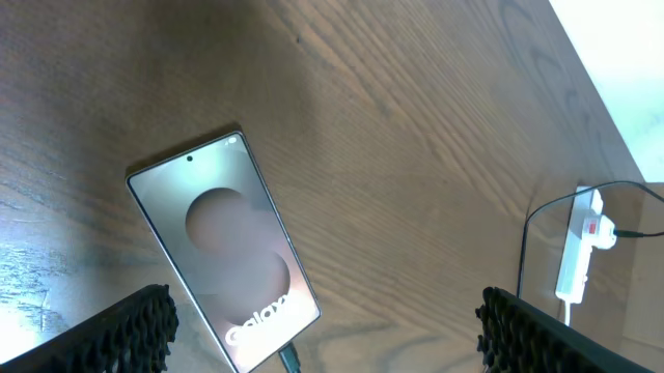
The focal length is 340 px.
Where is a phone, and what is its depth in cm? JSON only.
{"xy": [201, 195], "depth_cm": 21.9}
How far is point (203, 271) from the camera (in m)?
0.227
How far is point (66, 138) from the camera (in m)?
0.184
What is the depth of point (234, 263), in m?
0.234
